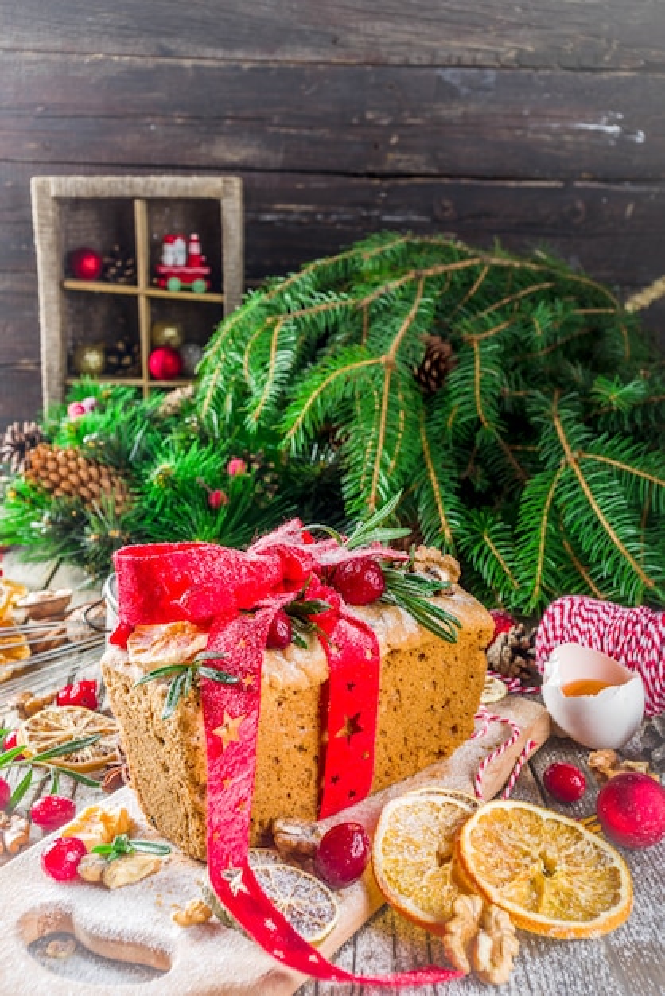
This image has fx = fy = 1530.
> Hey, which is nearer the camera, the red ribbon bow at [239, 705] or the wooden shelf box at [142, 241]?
The red ribbon bow
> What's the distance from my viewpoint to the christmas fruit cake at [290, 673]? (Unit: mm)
620 mm
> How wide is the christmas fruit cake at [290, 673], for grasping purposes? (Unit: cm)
11.7 cm
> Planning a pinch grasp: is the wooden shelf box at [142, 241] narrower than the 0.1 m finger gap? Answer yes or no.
No
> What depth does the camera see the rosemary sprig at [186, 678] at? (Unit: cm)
60.0 cm
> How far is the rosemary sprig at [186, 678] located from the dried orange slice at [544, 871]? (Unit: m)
0.164 m
